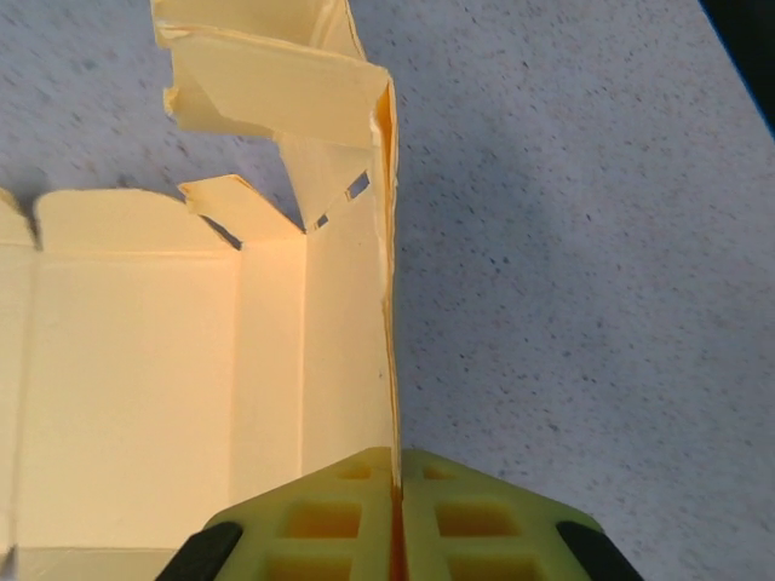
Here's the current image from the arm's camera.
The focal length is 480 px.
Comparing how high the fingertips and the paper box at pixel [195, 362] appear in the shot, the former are lower.
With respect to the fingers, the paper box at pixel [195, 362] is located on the left.
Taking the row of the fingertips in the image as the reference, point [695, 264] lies above it.
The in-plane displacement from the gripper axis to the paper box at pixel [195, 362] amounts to 9.7 centimetres to the left and 6.0 centimetres down.
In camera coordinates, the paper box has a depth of 23.2 centimetres.
